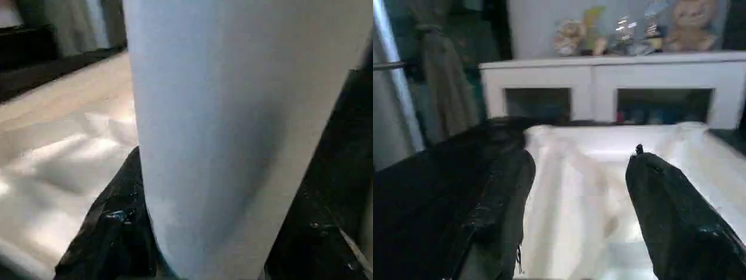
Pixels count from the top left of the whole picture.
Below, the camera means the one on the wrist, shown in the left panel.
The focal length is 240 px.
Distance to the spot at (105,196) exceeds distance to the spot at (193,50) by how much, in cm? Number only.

3.4

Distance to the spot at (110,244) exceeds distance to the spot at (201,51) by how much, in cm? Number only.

2.2

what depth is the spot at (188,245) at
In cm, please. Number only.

6.9

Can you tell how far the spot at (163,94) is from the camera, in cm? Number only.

5.0

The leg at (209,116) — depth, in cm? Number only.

4.7

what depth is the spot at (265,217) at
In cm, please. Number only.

6.3

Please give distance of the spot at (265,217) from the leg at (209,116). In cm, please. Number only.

3.4

